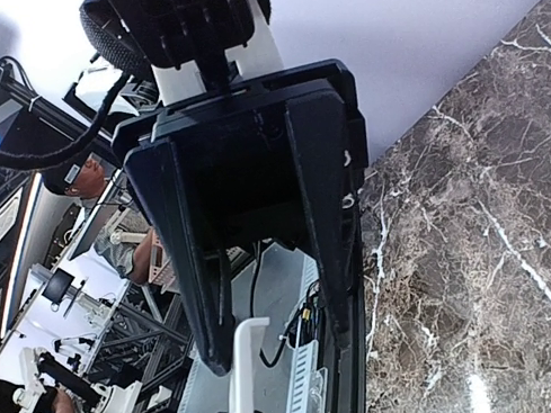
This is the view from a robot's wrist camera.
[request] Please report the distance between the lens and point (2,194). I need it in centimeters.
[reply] 423.0 cm.
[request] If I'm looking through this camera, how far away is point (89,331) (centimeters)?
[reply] 304.6 cm.
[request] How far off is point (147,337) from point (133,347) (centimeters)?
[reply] 16.3 cm.
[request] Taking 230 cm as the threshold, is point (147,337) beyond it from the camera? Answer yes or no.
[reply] Yes.
